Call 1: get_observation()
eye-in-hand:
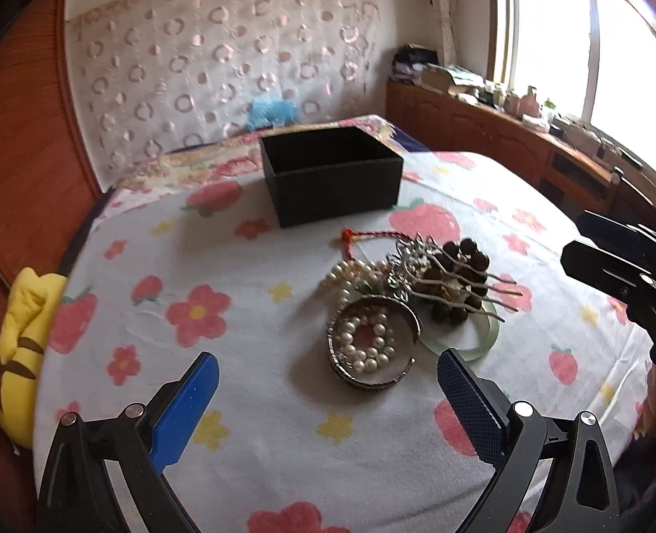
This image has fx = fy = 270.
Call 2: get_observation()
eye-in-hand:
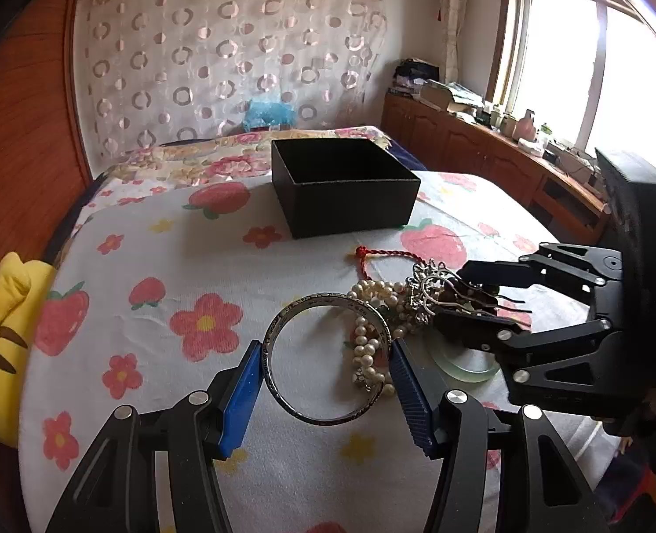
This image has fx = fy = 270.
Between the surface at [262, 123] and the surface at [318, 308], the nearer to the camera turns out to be the surface at [318, 308].
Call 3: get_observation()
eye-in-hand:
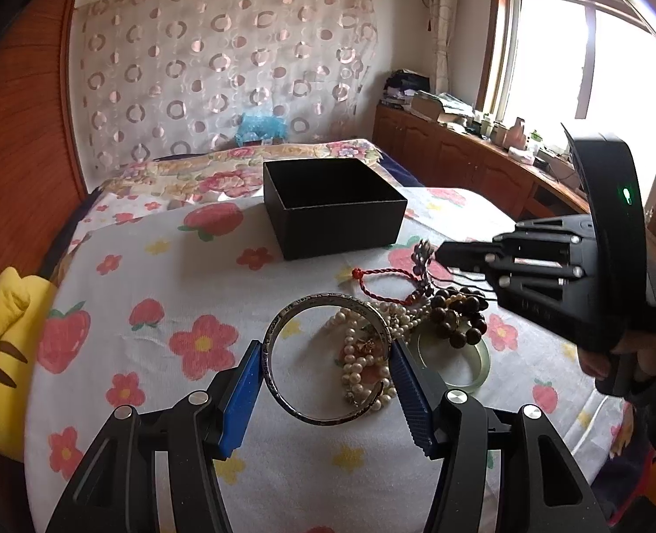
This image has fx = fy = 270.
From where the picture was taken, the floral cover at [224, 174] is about 108 cm away.
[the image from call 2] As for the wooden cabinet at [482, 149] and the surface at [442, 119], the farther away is the surface at [442, 119].
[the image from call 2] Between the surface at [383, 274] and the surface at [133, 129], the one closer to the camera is the surface at [383, 274].
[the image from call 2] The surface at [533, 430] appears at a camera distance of 5 cm.
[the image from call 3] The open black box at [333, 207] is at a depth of 24 cm.
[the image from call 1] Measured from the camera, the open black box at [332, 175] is 23 cm away.
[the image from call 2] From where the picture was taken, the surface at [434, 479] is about 11 cm away.
